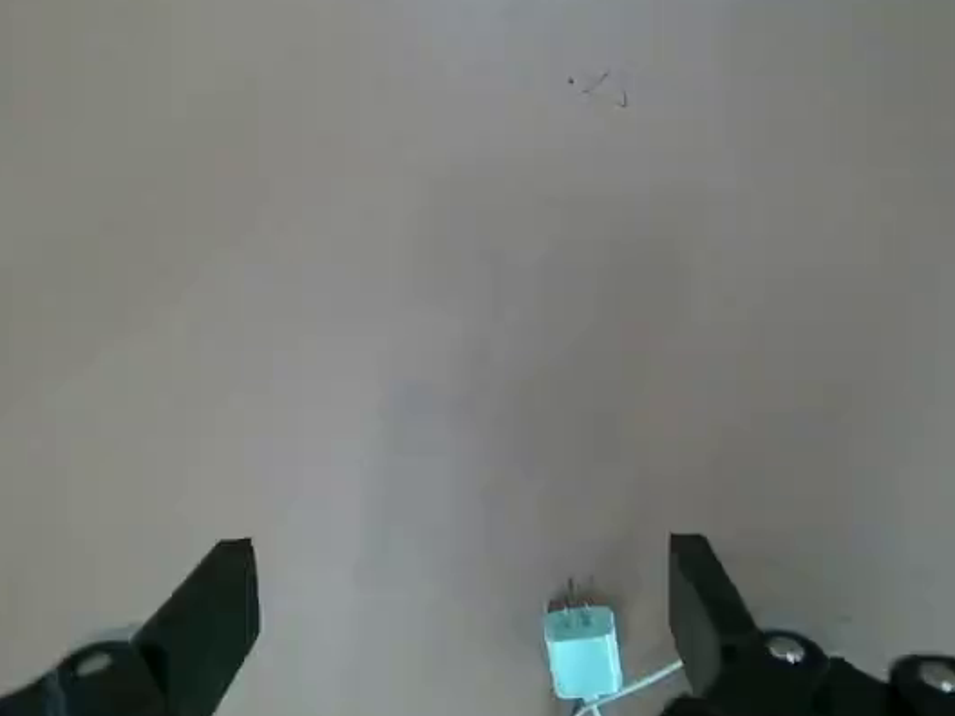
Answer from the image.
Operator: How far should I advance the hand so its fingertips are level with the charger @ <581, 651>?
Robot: Roughly 23 centimeters.
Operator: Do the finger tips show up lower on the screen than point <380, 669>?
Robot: No.
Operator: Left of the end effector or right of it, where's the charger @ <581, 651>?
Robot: right
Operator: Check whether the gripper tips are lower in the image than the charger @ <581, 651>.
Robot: No.
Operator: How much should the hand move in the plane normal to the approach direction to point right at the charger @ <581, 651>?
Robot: Right: 5 centimeters, down: 18 centimeters.
